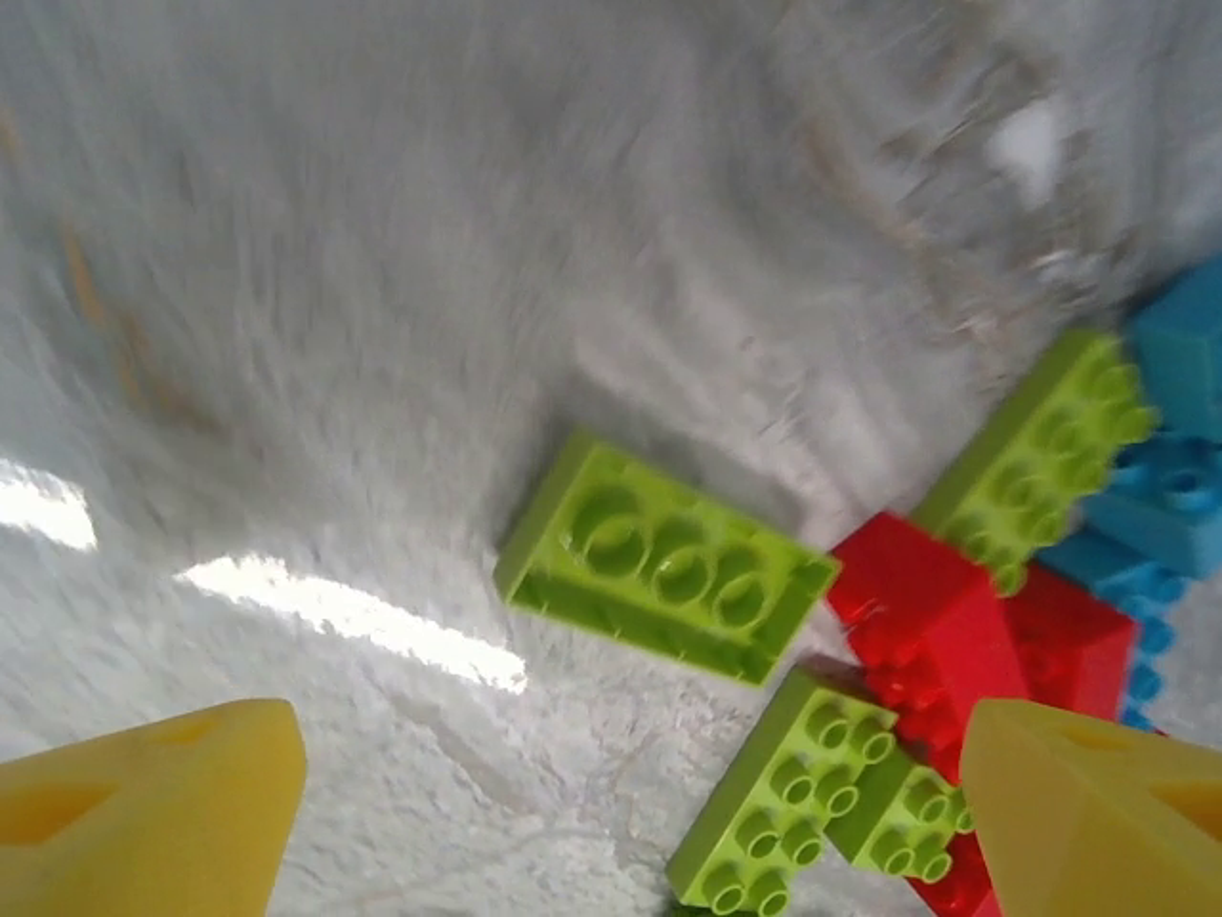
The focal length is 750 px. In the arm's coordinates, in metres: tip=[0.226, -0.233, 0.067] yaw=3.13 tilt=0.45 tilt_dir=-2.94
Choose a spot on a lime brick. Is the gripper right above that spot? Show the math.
Lime brick: pixel (787, 788)
Spot straight below the gripper: (528, 589)
Gap right in the image ≈ 0.059 m
Gap up in the image ≈ -0.065 m
Image right, in the arm's axes = (cos(yaw), sin(yaw)) = (cos(3.13), sin(3.13)) = (-1.000, 0.012)
Image up, in the arm's axes = (-sin(yaw), cos(yaw)) = (-0.012, -1.000)
Move = gap right * image right + gap up * image up = 0.059 * (-1.000, 0.012) + (-0.065) * (-0.012, -1.000) = (-0.058, 0.066) m
Target = tip + move = (0.226, -0.233) + (-0.058, 0.066) = (0.168, -0.167) m
Length of the move = sqrt((-0.058)^2 + 0.066^2) = 0.088 m
Lined up (within 0.02 m)? 0.088 >= 0.02, so no
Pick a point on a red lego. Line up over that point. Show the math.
Red lego: pixel (919, 610)
Spot straight below the gripper: (528, 589)
Gap right in the image ≈ 0.075 m
Gap up in the image ≈ -0.014 m
Image right, in the arm's axes = (cos(yaw), sin(yaw)) = (cos(3.13), sin(3.13)) = (-1.000, 0.012)
Image up, in the arm's axes = (-sin(yaw), cos(yaw)) = (-0.012, -1.000)
Move = gap right * image right + gap up * image up = 0.075 * (-1.000, 0.012) + (-0.014) * (-0.012, -1.000) = (-0.075, 0.015) m
Target = tip + move = (0.226, -0.233) + (-0.075, 0.015) = (0.151, -0.218) m
Length of the move = sqrt((-0.075)^2 + 0.015^2) = 0.076 m
Lined up before moving (within 0.02 m)? 0.076 >= 0.02, so no
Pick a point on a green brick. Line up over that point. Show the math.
Green brick: pixel (621, 553)
Spot straight below the gripper: (528, 589)
Gap right in the image ≈ 0.019 m
Gap up in the image ≈ 0.002 m
Image right, in the arm's axes = (cos(yaw), sin(yaw)) = (cos(3.13), sin(3.13)) = (-1.000, 0.012)
Image up, in the arm's axes = (-sin(yaw), cos(yaw)) = (-0.012, -1.000)
Move = gap right * image right + gap up * image up = 0.019 * (-1.000, 0.012) + 0.002 * (-0.012, -1.000) = (-0.019, -0.002) m
Target = tip + move = (0.226, -0.233) + (-0.019, -0.002) = (0.207, -0.235) m
Length of the move = sqrt((-0.019)^2 + (-0.002)^2) = 0.019 m
Lined up before moving (within 0.02 m)? 0.019 < 0.02, so yes
